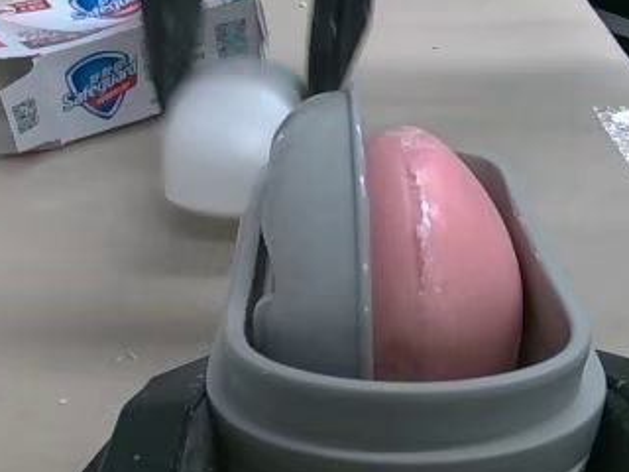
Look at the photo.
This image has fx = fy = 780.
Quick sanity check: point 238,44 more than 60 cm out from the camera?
no

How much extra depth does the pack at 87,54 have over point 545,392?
21.7 cm

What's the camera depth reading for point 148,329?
20.9 cm

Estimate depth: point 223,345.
7.4 cm

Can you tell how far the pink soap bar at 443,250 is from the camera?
7.9 cm

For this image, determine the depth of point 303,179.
8.3 cm

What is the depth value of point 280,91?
23.8 cm

